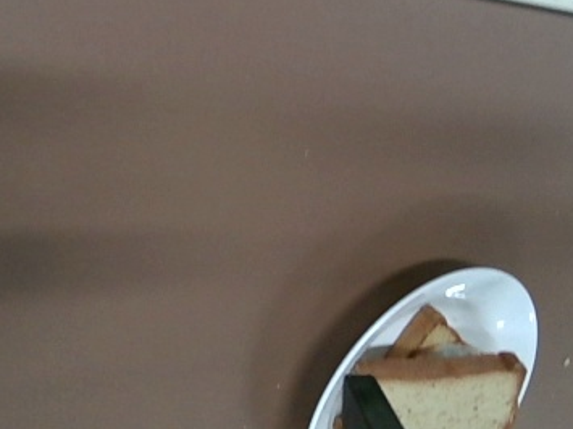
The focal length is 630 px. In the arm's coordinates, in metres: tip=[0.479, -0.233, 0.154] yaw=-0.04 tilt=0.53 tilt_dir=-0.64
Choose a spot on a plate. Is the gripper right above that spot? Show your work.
Plate: at (486, 302)
Where the gripper would land: (33, 179)
Error right in the image ≈ 0.307 m
Error up in the image ≈ -0.157 m
Image right, in the arm's axes = (cos(yaw), sin(yaw)) = (cos(-0.04), sin(-0.04)) = (0.999, -0.040)
Image up, in the arm's axes = (-sin(yaw), cos(yaw)) = (0.040, 0.999)
Move = error right * image right + error up * image up = 0.307 * (0.999, -0.040) + (-0.157) * (0.040, 0.999) = (0.300, -0.169) m
Goal = tip + move = (0.479, -0.233) + (0.300, -0.169) = (0.779, -0.402) m
Length of the move = sqrt(0.300^2 + (-0.169)^2) = 0.344 m
Lined up (within 0.02 m)? 0.344 >= 0.02, so no
